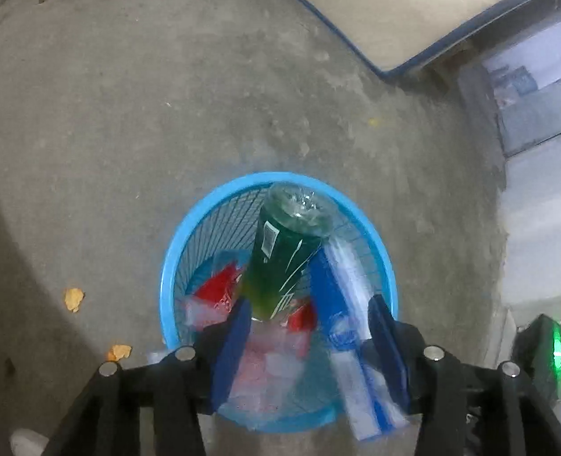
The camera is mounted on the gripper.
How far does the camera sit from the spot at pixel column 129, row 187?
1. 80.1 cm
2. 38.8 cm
2.
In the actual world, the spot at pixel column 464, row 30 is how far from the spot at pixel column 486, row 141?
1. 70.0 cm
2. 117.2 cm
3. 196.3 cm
2.
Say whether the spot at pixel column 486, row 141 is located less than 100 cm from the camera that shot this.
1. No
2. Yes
1.
